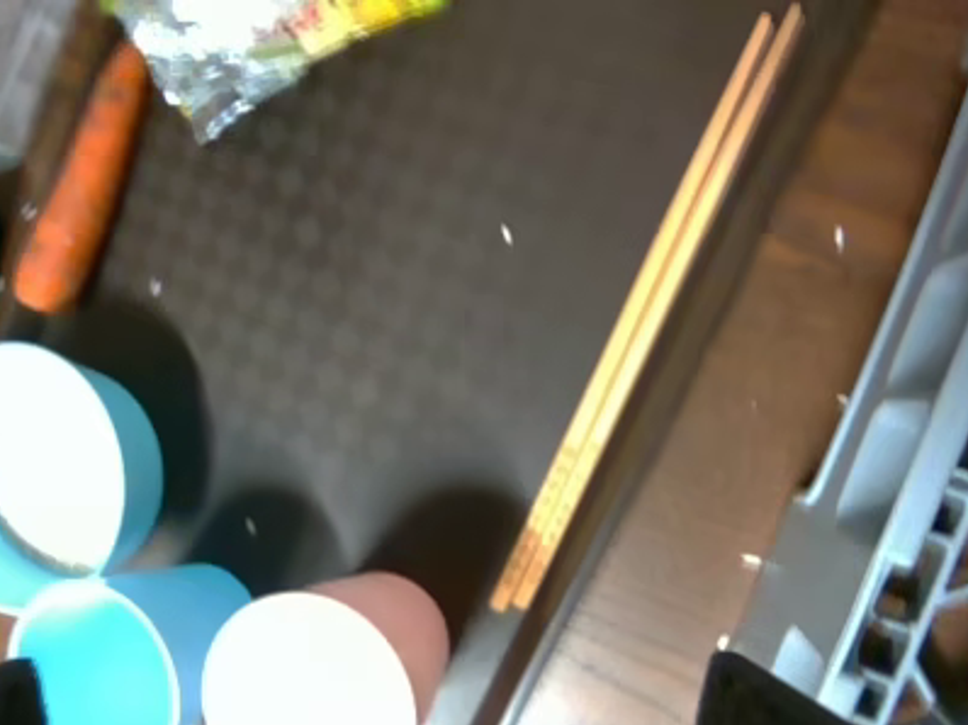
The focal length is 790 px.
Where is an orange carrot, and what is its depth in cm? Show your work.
Pixel: (59, 254)
Endpoints: (36, 310), (143, 60)
Size in the image = √((143 - 36)² + (310 - 60)²) = 272 px
Physical size ≈ 12.5 cm
Depth = focal length · physical size / size in the image = 790 · 12.5 / 272 = 36.3 cm
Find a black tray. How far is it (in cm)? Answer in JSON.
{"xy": [351, 344], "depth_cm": 34.0}
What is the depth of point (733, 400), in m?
0.29
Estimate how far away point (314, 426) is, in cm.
34.7
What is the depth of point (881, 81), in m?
0.27
